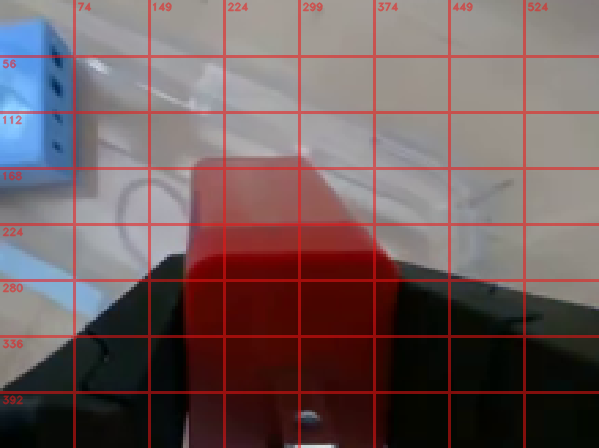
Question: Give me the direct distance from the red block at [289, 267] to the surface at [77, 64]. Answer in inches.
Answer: The distance separating the red block at [289, 267] and the surface at [77, 64] is roughly 6 inches.

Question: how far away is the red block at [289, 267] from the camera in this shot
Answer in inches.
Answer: In this image, the depth of the red block at [289, 267] is roughly 3 inches.

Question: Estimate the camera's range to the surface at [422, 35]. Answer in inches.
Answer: In camera coordinates, the surface at [422, 35] has a depth of 8 inches.

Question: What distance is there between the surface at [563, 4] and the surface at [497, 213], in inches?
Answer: Taking depth into account, the surface at [563, 4] and the surface at [497, 213] are 3 inches apart.

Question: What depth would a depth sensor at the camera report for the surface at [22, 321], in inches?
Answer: The surface at [22, 321] is at a depth of 7 inches.

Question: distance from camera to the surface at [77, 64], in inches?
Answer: Seen from the camera, the surface at [77, 64] lies at a depth of 7 inches.

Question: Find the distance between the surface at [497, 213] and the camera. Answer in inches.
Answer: Along the camera's viewing axis, the surface at [497, 213] is 7 inches out.

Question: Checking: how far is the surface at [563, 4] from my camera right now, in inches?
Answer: The camera sees the surface at [563, 4] at a depth of 8 inches.

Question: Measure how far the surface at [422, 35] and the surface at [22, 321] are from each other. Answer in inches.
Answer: Going straight from the surface at [422, 35] to the surface at [22, 321] covers 6 inches.

